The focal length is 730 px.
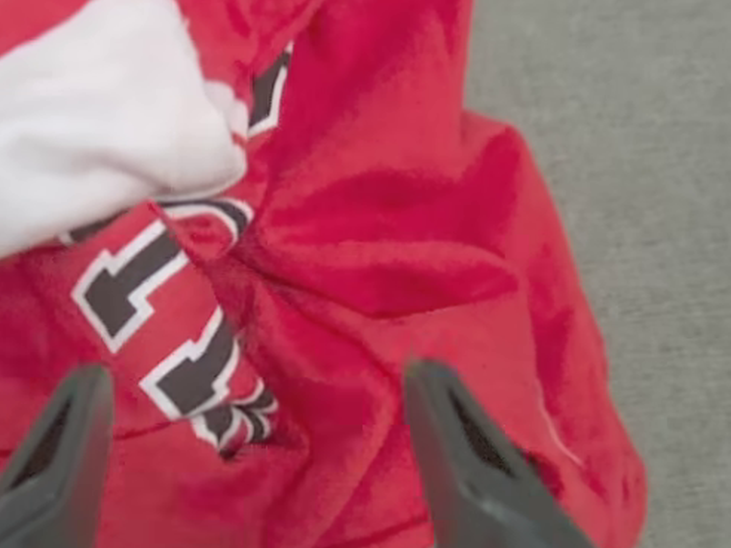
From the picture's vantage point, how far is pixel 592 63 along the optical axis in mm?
271

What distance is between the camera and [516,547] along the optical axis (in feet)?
0.25

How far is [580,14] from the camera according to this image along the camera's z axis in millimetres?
286

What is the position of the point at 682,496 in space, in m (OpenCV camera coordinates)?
(0.079, 0.056, 0.197)

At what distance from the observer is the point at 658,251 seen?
0.762 feet

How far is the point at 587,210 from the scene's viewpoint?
0.778 feet

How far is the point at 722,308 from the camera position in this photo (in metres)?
0.23

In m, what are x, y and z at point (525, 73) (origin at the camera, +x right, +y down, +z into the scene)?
(0.055, -0.070, 0.266)

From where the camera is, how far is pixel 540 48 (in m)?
0.27

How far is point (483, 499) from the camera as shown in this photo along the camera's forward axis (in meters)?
0.08

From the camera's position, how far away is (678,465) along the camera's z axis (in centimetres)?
20.0
